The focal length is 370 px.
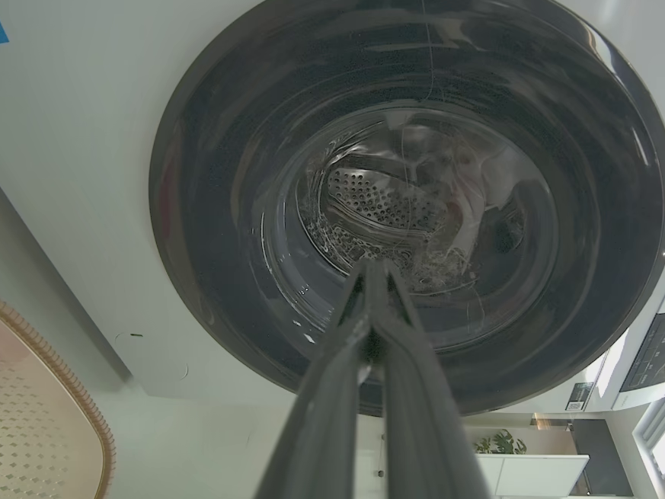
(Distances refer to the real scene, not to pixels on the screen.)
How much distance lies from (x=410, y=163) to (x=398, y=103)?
0.242 ft

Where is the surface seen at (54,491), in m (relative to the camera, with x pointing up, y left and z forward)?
(-0.276, 0.317, 0.427)

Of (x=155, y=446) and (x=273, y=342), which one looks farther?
(x=155, y=446)

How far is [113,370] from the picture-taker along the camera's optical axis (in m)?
0.641

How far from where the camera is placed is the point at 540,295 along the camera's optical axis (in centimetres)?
37.4

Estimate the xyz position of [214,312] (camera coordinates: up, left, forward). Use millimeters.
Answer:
(-70, 130, 423)

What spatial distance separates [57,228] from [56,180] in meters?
0.068

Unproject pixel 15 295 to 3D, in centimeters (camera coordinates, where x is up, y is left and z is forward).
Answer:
(-5.8, 39.6, 48.5)

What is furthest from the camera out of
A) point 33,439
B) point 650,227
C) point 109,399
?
point 109,399

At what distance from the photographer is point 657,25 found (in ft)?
0.789

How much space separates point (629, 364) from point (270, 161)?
1.736ft

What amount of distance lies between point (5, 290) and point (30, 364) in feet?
0.541

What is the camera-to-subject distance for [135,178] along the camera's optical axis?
15.35 inches

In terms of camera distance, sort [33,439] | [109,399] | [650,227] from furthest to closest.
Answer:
[109,399]
[33,439]
[650,227]

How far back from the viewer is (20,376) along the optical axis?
0.375 metres

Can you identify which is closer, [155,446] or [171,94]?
[171,94]

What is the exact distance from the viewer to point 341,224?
0.432 m

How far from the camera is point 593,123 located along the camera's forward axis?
0.266 meters

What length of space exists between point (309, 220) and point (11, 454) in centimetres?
42.3

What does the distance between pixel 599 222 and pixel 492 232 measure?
0.333ft

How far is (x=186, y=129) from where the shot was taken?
0.326 m

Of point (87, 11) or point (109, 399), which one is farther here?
point (109, 399)

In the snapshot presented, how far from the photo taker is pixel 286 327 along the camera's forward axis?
0.455 metres
